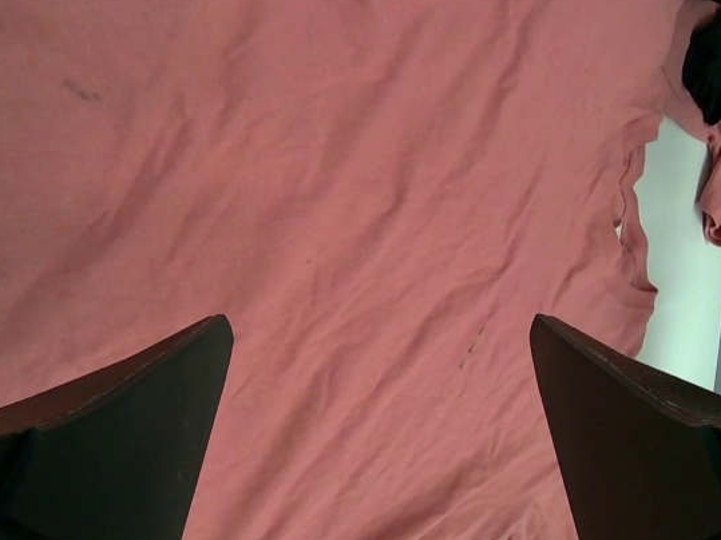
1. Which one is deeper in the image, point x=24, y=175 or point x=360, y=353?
Point x=360, y=353
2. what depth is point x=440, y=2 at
30.8cm
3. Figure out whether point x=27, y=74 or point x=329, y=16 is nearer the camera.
Point x=27, y=74
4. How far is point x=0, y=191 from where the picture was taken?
20.8cm
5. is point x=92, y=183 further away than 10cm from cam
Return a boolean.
True
